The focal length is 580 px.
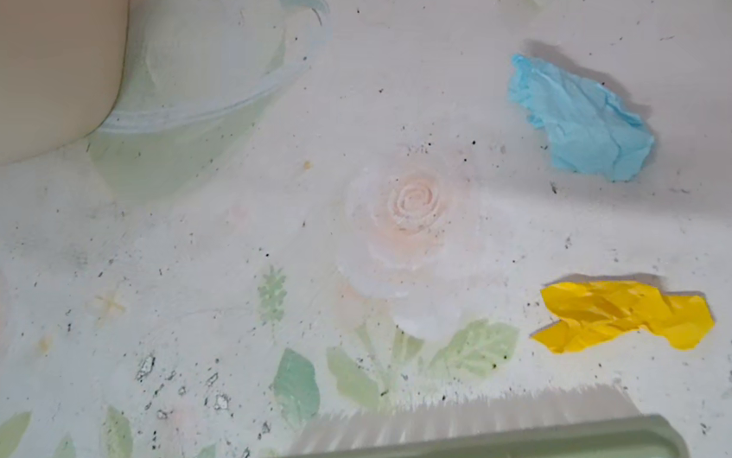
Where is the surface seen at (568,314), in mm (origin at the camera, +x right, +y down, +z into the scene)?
(105, 41, 291)

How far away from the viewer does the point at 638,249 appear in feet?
0.955

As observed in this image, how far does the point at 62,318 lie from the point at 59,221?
0.248ft

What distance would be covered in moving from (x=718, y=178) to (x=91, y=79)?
0.460m

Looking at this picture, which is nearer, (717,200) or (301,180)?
(717,200)

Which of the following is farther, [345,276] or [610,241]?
[345,276]

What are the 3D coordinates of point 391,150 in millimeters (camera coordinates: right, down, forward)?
(18, -48, 377)

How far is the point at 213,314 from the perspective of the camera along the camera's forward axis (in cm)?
41.7

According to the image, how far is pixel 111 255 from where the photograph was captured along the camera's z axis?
0.476 meters

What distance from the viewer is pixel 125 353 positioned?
44.7cm

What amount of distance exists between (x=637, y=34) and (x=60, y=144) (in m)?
0.458

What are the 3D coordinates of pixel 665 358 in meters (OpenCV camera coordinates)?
(0.150, 0.061, 0.275)

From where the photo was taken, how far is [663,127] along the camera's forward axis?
0.296 metres

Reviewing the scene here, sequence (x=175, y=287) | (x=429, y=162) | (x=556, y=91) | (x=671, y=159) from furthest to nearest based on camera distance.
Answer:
(x=175, y=287) > (x=429, y=162) > (x=556, y=91) > (x=671, y=159)

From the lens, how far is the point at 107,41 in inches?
19.76

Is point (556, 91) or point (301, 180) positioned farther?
point (301, 180)

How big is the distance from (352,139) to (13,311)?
0.308 m

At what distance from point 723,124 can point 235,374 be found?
1.064 ft

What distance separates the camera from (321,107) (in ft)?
1.354

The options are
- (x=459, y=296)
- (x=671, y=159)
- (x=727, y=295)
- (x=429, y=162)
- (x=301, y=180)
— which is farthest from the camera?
(x=301, y=180)

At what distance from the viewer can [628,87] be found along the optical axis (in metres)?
0.309

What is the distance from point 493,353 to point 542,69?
0.500ft

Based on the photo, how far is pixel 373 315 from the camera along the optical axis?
14.14 inches
